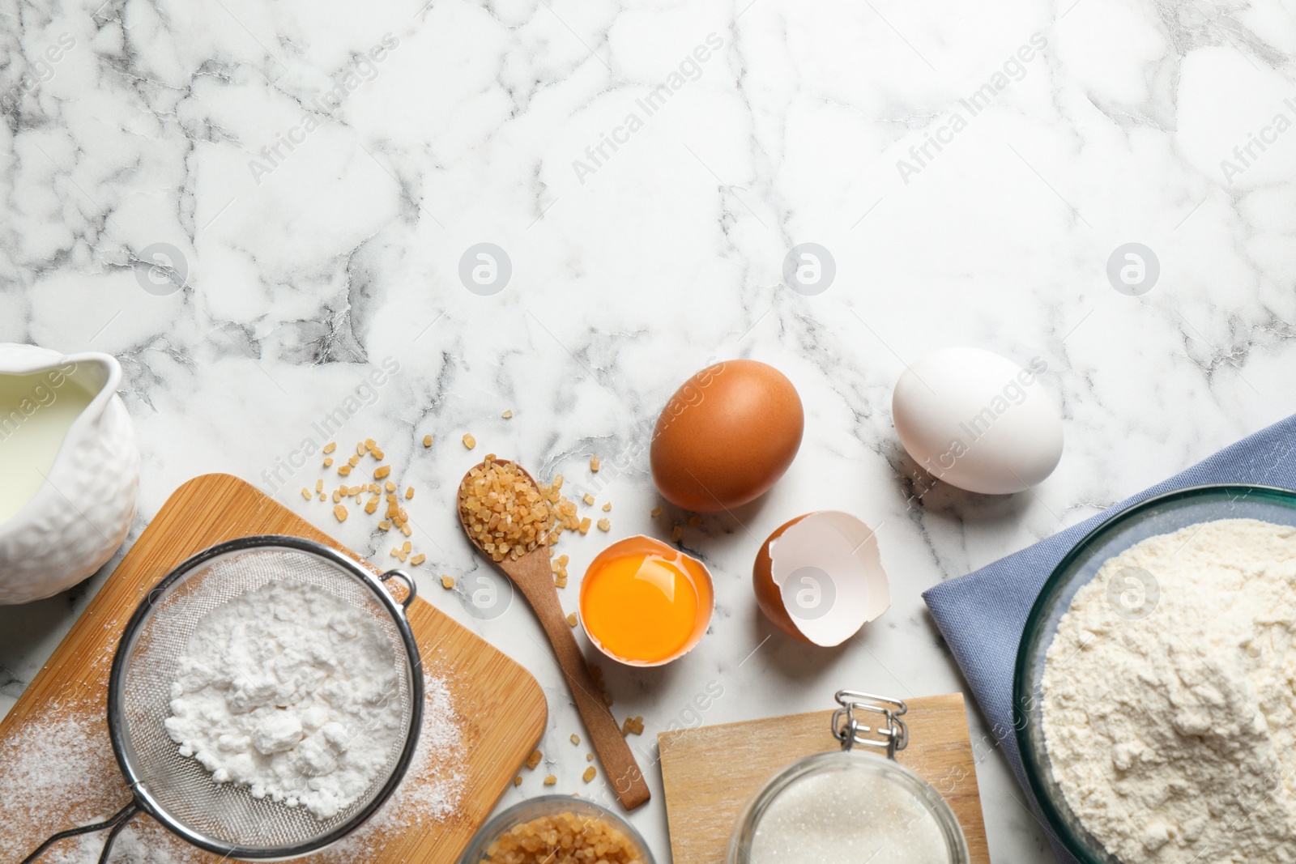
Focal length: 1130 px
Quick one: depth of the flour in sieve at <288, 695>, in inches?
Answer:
13.2 inches, roughly.
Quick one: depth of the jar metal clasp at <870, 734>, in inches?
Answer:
14.7 inches, roughly.
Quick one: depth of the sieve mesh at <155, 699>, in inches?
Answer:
13.8 inches, roughly.
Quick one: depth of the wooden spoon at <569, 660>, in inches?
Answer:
15.0 inches, roughly.
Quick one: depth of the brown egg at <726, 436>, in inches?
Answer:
14.1 inches, roughly.
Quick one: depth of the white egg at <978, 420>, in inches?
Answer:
14.3 inches, roughly.
